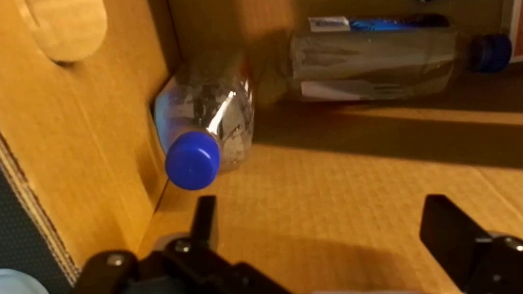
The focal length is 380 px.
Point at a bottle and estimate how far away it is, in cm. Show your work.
Position in the image: (203, 104)
Endpoints: (157, 130), (253, 109)
Apparent size = sqrt((253 - 157)^2 + (130 - 109)^2) = 98 px
Physical size: about 6.6 cm
Distance from the camera = focal length * physical size / apparent size = 380 * 6.6 / 98 = 25.6 cm
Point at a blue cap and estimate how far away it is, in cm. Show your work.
Position in the image: (192, 155)
Endpoints: (192, 131), (192, 190)
Apparent size = 190 - 131 = 59 px
Physical size: about 3.3 cm
Distance from the camera = focal length * physical size / apparent size = 380 * 3.3 / 59 = 21.3 cm
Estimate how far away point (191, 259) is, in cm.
10.9
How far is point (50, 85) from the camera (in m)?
0.15
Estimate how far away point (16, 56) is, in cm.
13.4
